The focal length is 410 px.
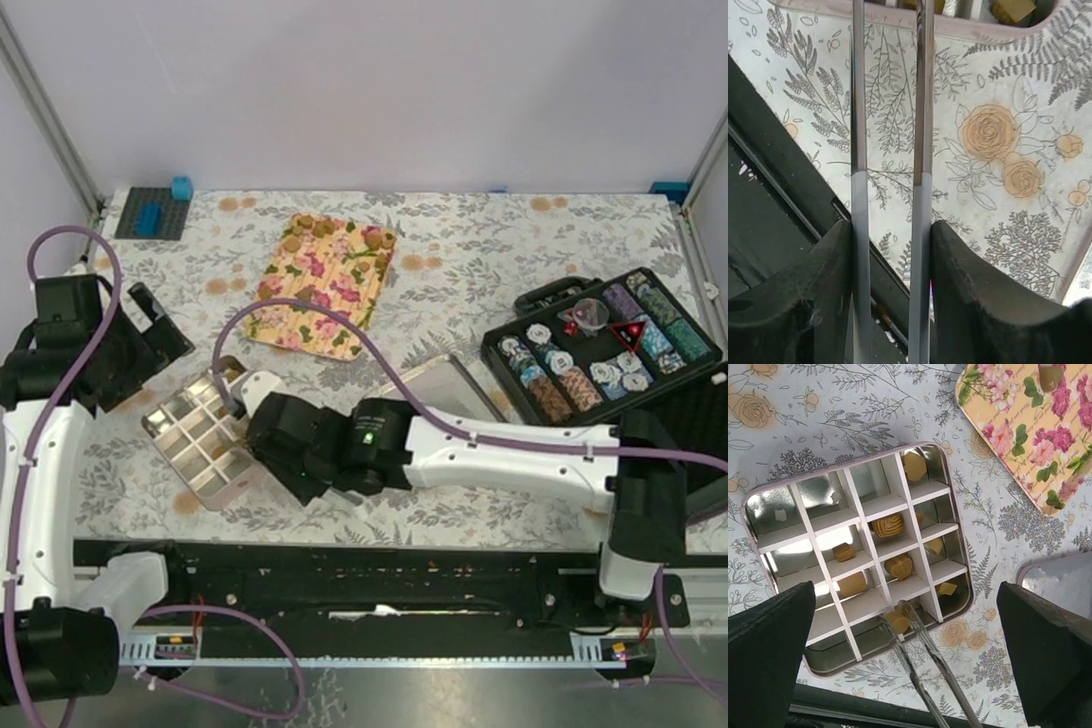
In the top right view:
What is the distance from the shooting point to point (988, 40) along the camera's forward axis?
0.884 ft

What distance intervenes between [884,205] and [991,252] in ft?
0.284

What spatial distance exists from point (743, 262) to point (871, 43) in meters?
0.184

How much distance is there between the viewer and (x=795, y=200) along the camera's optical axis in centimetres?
30.0

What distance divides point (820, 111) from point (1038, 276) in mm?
201

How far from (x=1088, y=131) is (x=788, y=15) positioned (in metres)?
0.219

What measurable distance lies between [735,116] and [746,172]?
41 millimetres

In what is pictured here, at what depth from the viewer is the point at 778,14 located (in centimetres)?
26.8

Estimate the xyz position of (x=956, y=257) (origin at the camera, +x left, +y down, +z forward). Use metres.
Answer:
(-0.012, 0.019, 0.105)

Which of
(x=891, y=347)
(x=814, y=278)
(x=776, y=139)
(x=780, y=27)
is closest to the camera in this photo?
(x=814, y=278)

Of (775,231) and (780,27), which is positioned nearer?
(780,27)

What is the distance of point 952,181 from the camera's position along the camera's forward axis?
29.5 cm

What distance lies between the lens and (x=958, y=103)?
0.283 meters

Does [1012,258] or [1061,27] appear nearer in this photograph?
[1061,27]

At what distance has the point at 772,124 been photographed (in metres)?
0.290

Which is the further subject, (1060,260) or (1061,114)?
(1060,260)

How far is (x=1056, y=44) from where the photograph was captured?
0.905ft

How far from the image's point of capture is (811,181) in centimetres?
29.7

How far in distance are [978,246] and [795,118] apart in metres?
0.161

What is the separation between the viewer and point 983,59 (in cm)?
27.7

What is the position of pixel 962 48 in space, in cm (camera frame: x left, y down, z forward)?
(-3.5, -8.9, 27.5)

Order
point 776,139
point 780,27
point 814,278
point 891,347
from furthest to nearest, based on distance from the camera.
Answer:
point 891,347, point 776,139, point 780,27, point 814,278

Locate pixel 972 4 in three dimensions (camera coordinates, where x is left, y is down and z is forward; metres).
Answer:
(-0.038, -0.109, 0.250)
